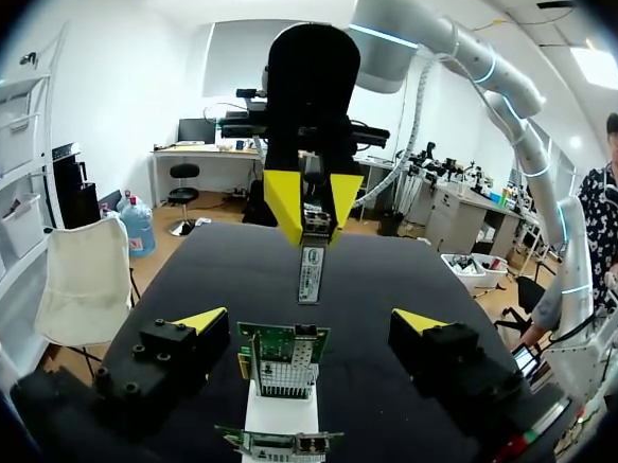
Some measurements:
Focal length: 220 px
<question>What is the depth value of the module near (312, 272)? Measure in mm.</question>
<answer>138</answer>
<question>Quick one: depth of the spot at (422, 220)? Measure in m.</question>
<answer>2.171</answer>
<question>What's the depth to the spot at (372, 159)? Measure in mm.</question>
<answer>2501</answer>
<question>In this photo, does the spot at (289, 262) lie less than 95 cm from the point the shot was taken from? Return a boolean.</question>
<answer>true</answer>
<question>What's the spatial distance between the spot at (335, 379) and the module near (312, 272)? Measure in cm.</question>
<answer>19.9</answer>
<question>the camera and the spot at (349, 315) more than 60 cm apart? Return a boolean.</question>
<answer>false</answer>
